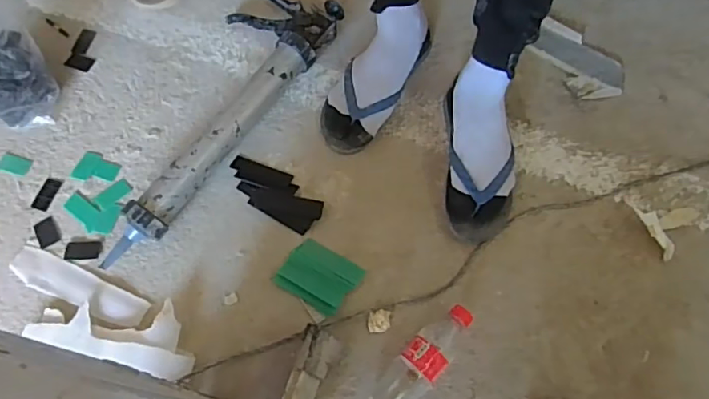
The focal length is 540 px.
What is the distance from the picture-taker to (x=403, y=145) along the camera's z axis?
2.800 feet

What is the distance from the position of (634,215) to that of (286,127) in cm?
54.8

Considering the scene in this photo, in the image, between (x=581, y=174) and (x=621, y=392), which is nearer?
(x=621, y=392)

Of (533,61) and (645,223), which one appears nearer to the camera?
(645,223)

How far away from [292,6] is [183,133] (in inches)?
11.61

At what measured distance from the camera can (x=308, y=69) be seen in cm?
91.5

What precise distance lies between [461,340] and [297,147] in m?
0.385

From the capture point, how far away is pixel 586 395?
69.8 centimetres

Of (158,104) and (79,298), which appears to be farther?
(158,104)

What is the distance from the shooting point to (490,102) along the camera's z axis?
76.3cm

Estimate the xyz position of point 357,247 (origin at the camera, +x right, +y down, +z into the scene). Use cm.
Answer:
(0.5, 7.1, 79.7)

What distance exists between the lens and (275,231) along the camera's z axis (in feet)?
2.633

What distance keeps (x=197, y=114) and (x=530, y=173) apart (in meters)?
0.548

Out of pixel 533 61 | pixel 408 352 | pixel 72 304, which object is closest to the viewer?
pixel 408 352

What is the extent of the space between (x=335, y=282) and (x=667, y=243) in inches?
19.05

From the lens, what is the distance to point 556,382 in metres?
0.708

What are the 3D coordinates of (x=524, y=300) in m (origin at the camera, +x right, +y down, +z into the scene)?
(0.240, 0.142, 0.758)

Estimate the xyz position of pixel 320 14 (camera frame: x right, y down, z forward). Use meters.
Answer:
(-0.058, -0.313, 0.908)

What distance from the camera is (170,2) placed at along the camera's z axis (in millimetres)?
968

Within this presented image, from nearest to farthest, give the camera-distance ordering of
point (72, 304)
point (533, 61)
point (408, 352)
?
point (408, 352)
point (72, 304)
point (533, 61)

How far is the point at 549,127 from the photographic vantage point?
86.6 centimetres

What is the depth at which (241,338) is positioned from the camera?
0.748 m

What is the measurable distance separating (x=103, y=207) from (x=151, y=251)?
108 mm
